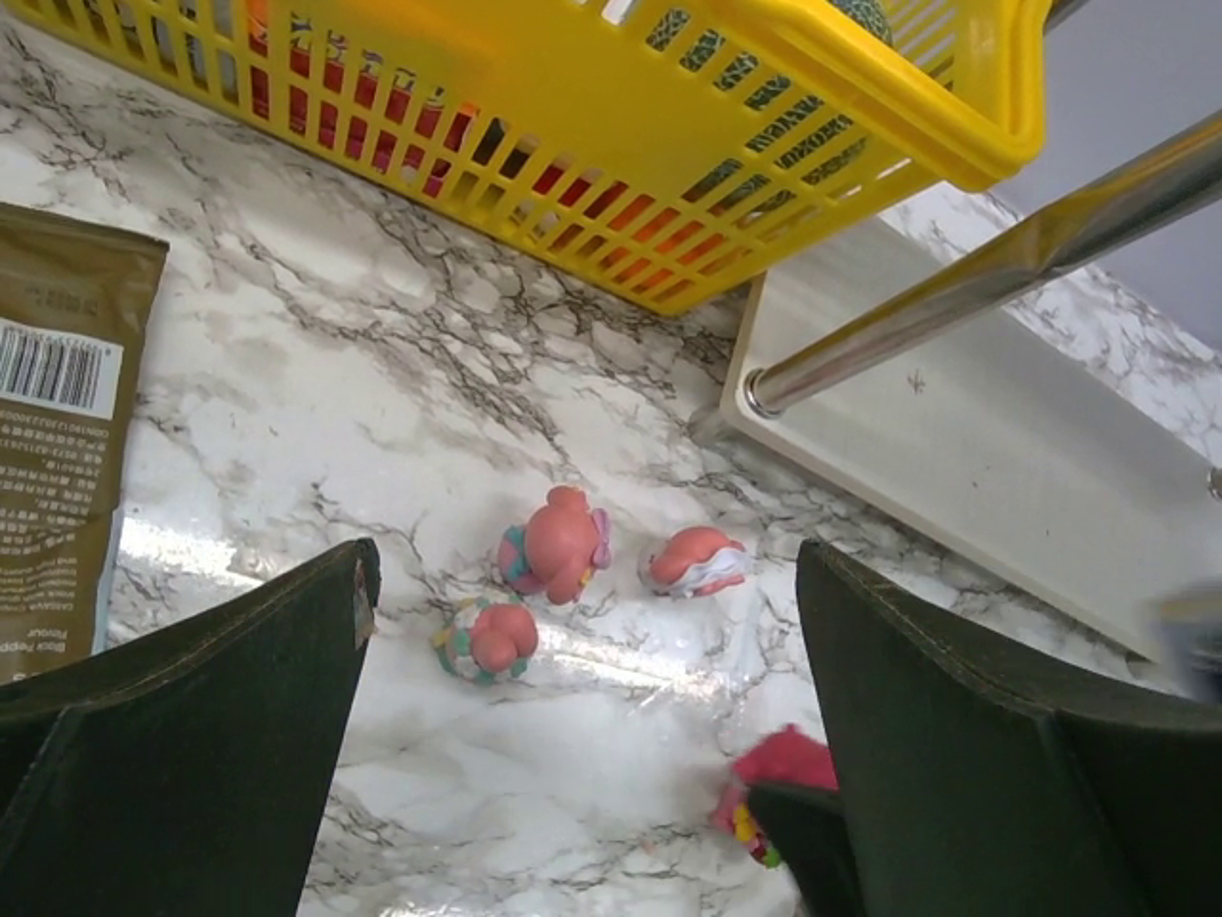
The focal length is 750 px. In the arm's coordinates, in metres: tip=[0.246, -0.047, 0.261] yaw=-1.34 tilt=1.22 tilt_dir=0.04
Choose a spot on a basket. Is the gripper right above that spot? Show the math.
Basket: pixel (659, 148)
Going straight down, the gripper lands at: (363, 643)
Offset right in the picture ≈ 0.083 m
Offset up in the picture ≈ 0.208 m
Picture right, in the arm's axes = (cos(yaw), sin(yaw)) = (cos(-1.34), sin(-1.34)) = (0.229, -0.973)
Picture up, in the arm's axes = (-sin(yaw), cos(yaw)) = (0.973, 0.229)
Move = offset right * picture right + offset up * picture up = 0.083 * (0.229, -0.973) + 0.208 * (0.973, 0.229) = (0.221, -0.033) m
Target = tip + move = (0.246, -0.047) + (0.221, -0.033) = (0.467, -0.080) m
Length of the move = sqrt(0.221^2 + (-0.033)^2) = 0.223 m
Lined up (within 0.02 m)? 0.223 >= 0.02, so no
